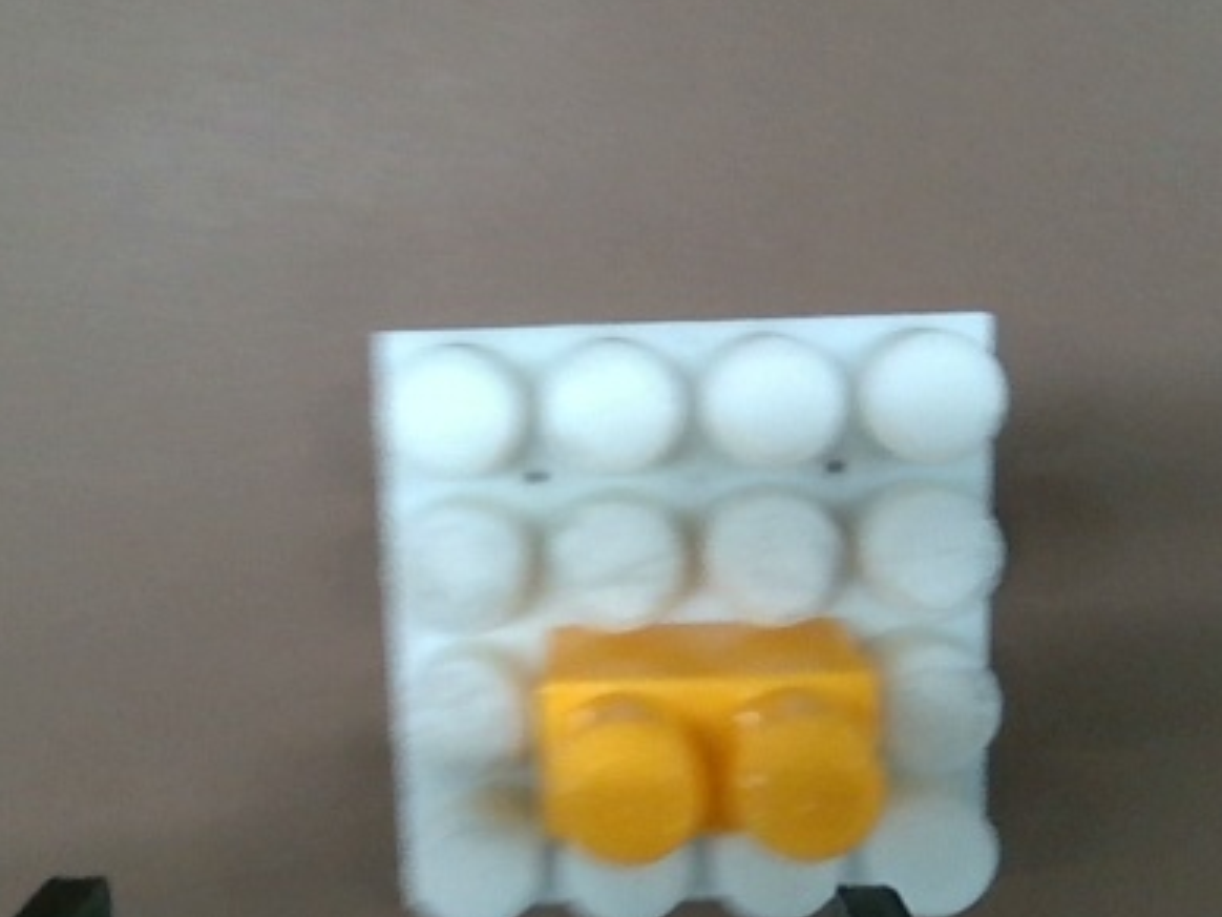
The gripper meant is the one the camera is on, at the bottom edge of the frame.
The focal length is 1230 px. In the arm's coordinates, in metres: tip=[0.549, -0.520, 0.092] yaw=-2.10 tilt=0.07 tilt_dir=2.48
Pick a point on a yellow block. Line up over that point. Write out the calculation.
Yellow block: pixel (707, 745)
Where the gripper would land: (508, 682)
Error right in the image ≈ 0.037 m
Error up in the image ≈ -0.002 m
Image right, in the arm's axes = (cos(yaw), sin(yaw)) = (cos(-2.10), sin(-2.10)) = (-0.505, -0.863)
Image up, in the arm's axes = (-sin(yaw), cos(yaw)) = (0.863, -0.505)
Move = error right × image right + error up × image up = 0.037 × (-0.505, -0.863) + (-0.002) × (0.863, -0.505) = (-0.020, -0.031) m
Goal = tip + move = (0.549, -0.520) + (-0.020, -0.031) = (0.529, -0.551) m
Length of the move = √((-0.020)² + (-0.031)²) = 0.037 m
Lined up to begin with (within 0.02 m)? 0.037 ≥ 0.02, so no
